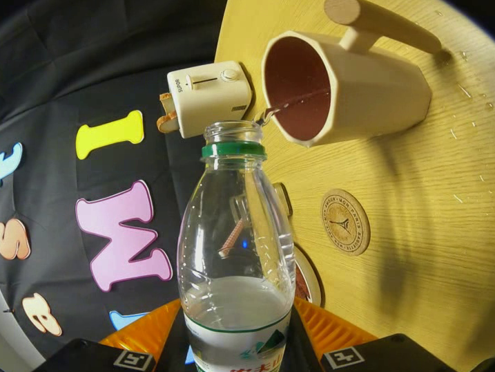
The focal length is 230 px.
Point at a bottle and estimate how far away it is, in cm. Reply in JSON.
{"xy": [236, 261], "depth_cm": 9.6}
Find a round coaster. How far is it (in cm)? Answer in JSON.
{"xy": [343, 216], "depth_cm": 27.8}
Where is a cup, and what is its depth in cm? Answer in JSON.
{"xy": [349, 92], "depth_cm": 8.2}
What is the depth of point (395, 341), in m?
0.063
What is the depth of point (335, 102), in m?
0.085
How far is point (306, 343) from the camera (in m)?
0.084
